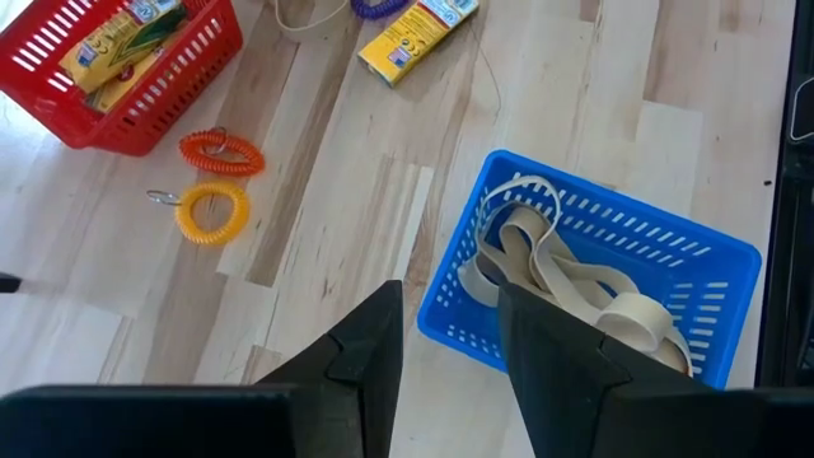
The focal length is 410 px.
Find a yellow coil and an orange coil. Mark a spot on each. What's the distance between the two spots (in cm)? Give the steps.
Yellow coil: at (221, 188), depth ≈ 30.2 cm
Orange coil: at (213, 139), depth ≈ 30.9 cm
Gap in the image plane ≈ 3.9 cm
Depth gap = 30.9 − 30.2 = 0.7 cm
Straight-line distance = √(gap in the image plane² + depth gap²) = √(3.9² + 0.7²) = 4.0 cm
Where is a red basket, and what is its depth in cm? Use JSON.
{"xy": [125, 131], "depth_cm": 28.5}
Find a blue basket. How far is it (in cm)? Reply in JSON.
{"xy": [691, 266], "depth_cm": 24.7}
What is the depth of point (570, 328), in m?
0.08
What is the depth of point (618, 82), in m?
0.30
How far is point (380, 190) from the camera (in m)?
0.30
